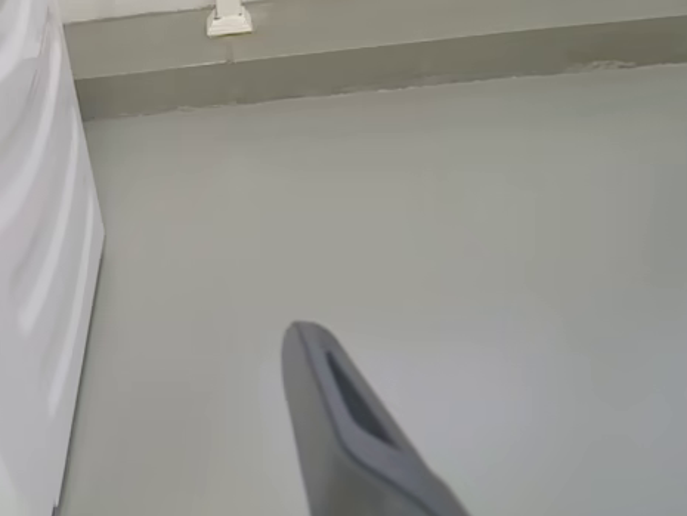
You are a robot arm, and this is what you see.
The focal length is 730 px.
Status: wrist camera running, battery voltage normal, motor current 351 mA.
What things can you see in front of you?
A grey floor, a low grey ledge, a white ridged object, a small white post base and a grey gripper finger.
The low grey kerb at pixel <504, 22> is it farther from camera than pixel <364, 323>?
Yes.
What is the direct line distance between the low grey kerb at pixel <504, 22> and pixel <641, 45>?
180 mm.
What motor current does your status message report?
The motor current is reported as 351 mA.
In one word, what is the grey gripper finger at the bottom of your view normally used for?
Gripping
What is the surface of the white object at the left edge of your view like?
It has wavy, raised ridges running along it.
